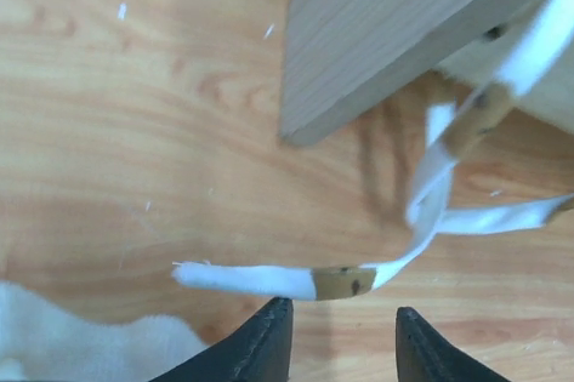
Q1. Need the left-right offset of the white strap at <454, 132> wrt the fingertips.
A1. 0.038m to the right

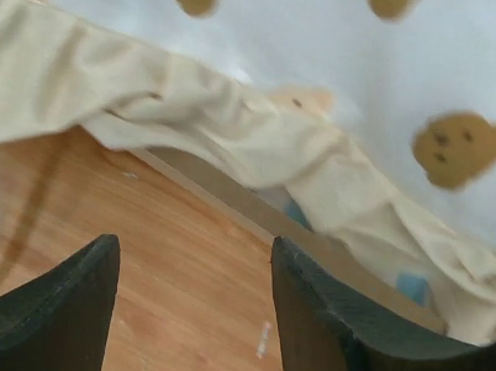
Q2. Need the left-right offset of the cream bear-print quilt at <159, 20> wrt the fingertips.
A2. 0.018m to the left

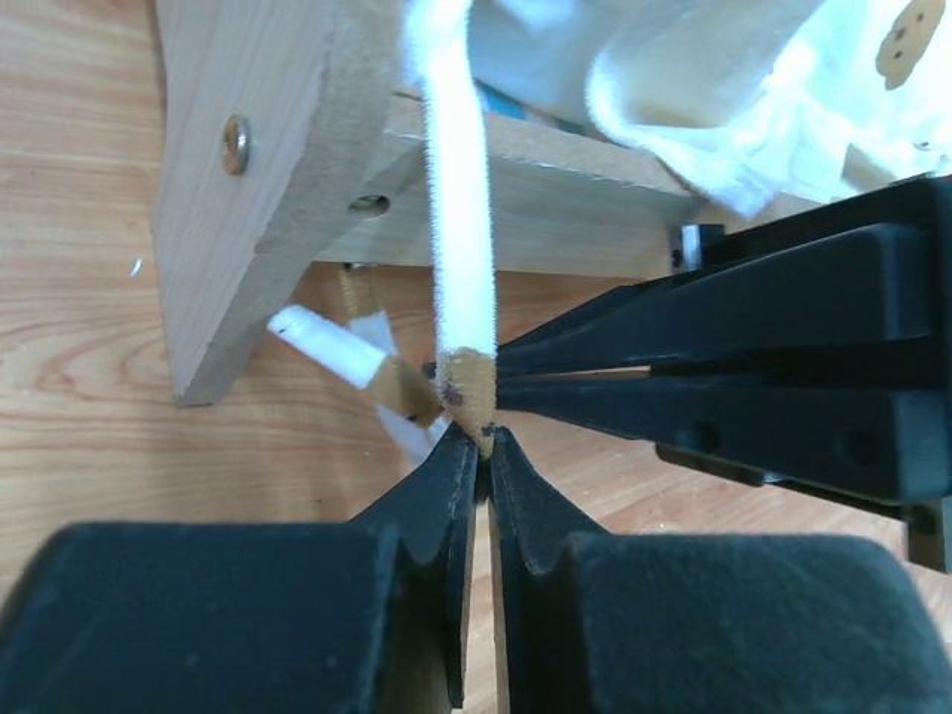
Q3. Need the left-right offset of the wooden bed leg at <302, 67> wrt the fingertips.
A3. 0.030m to the left

